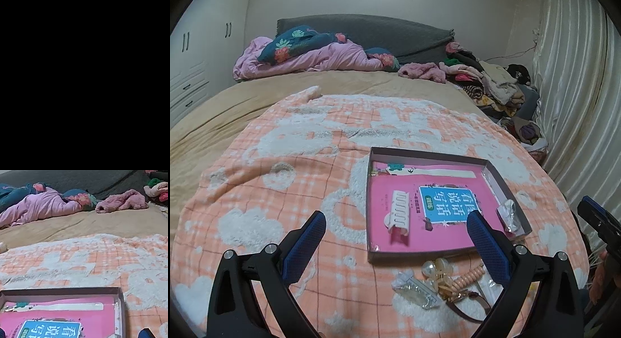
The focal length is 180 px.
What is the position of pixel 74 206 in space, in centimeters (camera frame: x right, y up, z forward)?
(-7.7, 41.1, 155.0)

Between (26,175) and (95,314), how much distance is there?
2.14m

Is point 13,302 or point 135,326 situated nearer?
point 135,326

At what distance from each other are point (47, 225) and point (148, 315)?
1081 mm

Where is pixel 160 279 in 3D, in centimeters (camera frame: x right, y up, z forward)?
(20.7, -6.2, 46.2)

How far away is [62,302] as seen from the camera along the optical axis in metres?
0.41

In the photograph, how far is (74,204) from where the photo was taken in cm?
155.7

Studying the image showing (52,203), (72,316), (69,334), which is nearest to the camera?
(69,334)

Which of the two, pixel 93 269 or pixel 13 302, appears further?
pixel 93 269

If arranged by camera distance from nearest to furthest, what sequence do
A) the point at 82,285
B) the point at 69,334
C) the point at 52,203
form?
the point at 69,334 < the point at 82,285 < the point at 52,203

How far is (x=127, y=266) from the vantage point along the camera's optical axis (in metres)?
0.55

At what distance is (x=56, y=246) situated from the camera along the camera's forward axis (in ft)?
2.60

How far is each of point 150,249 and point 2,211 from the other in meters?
1.34

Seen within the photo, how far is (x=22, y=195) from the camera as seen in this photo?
1.60 meters

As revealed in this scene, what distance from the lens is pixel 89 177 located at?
1.95m

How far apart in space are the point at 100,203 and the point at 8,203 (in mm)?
809

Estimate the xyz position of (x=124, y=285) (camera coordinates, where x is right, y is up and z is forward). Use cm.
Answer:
(10.5, -7.9, 45.7)

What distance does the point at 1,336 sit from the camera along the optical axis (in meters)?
0.10

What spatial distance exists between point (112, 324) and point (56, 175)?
2004 mm

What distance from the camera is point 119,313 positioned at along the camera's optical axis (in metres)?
0.35

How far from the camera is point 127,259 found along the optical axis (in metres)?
0.60

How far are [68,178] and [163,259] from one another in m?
1.72

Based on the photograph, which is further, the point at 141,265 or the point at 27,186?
the point at 27,186
